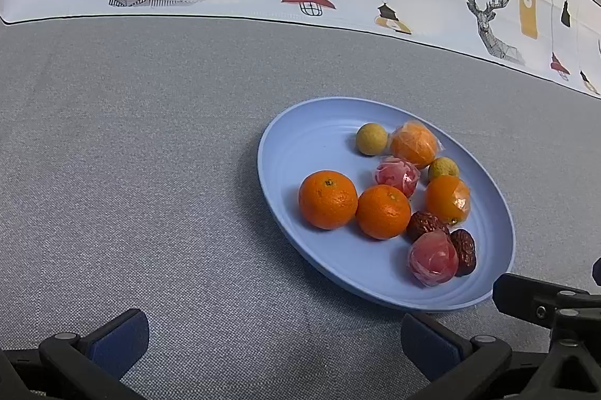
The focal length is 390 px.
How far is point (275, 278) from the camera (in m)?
0.224
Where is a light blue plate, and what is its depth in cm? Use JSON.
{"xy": [310, 137], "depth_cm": 30.3}
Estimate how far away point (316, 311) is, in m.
0.215
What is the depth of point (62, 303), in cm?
18.3
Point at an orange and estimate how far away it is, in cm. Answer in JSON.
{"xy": [328, 201], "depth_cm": 23.4}
